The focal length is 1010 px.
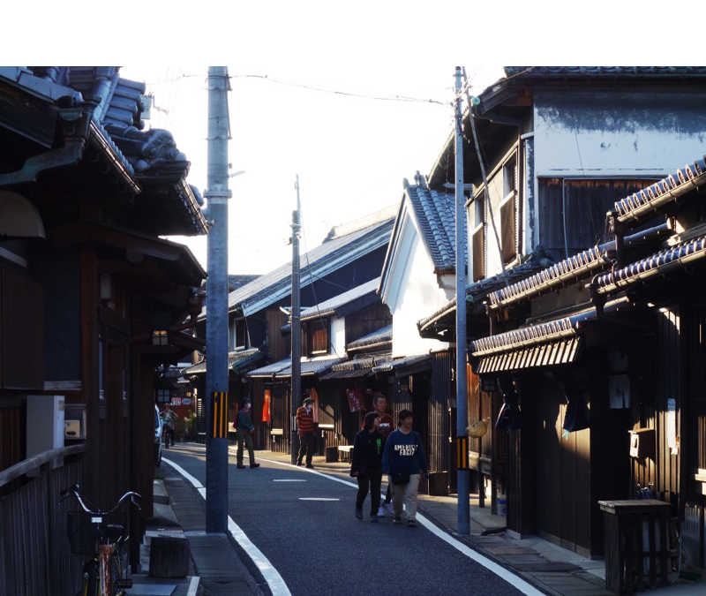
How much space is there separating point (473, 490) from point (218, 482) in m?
8.41

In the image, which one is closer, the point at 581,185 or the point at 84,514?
the point at 84,514

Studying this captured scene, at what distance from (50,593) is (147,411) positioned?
1043cm

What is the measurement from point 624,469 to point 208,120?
329 inches

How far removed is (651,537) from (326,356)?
1174 inches

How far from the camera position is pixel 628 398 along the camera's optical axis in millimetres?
12164

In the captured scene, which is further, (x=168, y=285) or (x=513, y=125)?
(x=513, y=125)

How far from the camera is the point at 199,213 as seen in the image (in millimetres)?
11117

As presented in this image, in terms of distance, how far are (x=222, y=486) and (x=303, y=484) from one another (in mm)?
8454

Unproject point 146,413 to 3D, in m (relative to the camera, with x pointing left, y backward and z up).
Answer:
(3.71, -18.14, -2.08)

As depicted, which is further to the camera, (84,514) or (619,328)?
(619,328)

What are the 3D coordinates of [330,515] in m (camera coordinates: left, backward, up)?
(0.40, -17.69, -3.81)

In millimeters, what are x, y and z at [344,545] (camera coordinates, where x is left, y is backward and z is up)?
(118, -14133, -3467)

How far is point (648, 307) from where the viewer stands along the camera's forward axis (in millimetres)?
11211

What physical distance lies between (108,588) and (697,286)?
20.5 feet

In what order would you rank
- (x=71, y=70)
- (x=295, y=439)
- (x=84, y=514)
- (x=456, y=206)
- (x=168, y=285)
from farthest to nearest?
(x=295, y=439)
(x=456, y=206)
(x=168, y=285)
(x=71, y=70)
(x=84, y=514)

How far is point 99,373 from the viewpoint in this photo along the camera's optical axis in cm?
1095

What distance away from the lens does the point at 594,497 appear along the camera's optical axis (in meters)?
12.6

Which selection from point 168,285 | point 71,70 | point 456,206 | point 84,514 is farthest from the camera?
point 456,206

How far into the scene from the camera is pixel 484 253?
67.9ft

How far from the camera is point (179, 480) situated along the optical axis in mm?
25719

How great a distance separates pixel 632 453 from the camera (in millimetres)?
11523

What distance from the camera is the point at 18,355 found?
8.52 meters
